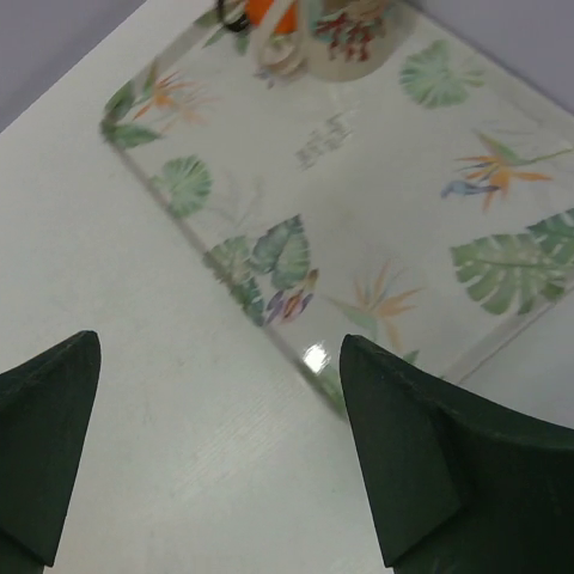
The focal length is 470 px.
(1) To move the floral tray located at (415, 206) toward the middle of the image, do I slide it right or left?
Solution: Left
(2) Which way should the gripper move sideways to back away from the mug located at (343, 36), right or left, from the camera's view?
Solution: Left
